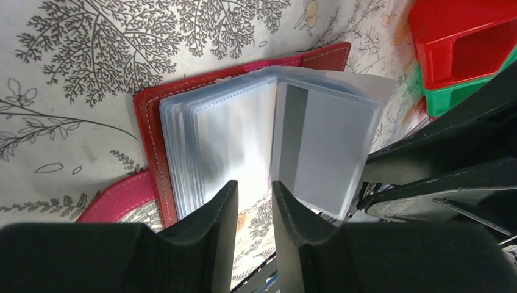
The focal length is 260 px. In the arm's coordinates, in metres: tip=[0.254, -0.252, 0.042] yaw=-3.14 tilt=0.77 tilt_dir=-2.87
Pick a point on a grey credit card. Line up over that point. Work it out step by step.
Grey credit card: pixel (332, 149)
Going straight down, the gripper lands at: (239, 169)
Gap right in the picture ≈ 0.040 m
Gap up in the picture ≈ 0.014 m
Picture right, in the arm's axes = (cos(yaw), sin(yaw)) = (cos(-3.14), sin(-3.14)) = (-1.000, -0.002)
Picture up, in the arm's axes = (-sin(yaw), cos(yaw)) = (0.002, -1.000)
Move = gap right · picture right + gap up · picture up = 0.040 · (-1.000, -0.002) + 0.014 · (0.002, -1.000) = (-0.040, -0.014) m
Target = tip + move = (0.254, -0.252) + (-0.040, -0.014) = (0.214, -0.266) m
Distance to move = √((-0.040)² + (-0.014)²) = 0.042 m
Lined up already (within 0.02 m)? 0.042 ≥ 0.02, so no
